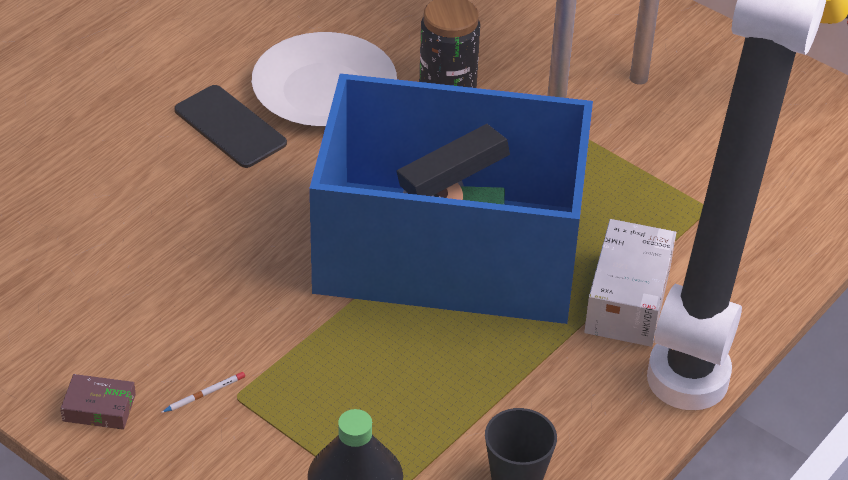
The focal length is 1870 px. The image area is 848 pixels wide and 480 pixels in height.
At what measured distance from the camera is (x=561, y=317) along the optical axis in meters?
2.16

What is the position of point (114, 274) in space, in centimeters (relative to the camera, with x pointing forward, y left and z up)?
(221.2, 36.5, -4.1)

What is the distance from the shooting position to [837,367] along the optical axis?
2837 mm

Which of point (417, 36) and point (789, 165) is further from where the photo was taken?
point (417, 36)

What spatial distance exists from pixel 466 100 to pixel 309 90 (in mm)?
318

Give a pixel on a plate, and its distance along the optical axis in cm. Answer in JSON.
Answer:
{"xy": [313, 73], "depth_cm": 247.3}

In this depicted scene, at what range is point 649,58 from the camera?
8.051 ft

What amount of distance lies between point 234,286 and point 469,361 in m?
0.30

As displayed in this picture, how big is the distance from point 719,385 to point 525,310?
243 mm

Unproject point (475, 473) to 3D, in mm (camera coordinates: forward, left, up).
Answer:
(2017, -55, -251)

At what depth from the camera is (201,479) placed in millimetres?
2002

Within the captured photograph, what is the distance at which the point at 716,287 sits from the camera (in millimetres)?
1996

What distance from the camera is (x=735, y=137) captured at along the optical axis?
1.92 m

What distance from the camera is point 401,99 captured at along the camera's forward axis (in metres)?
2.22

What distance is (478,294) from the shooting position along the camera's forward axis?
2156mm

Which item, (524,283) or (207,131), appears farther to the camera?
(207,131)

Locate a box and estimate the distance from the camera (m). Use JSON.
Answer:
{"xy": [98, 401], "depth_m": 2.044}

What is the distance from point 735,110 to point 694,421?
14.71 inches
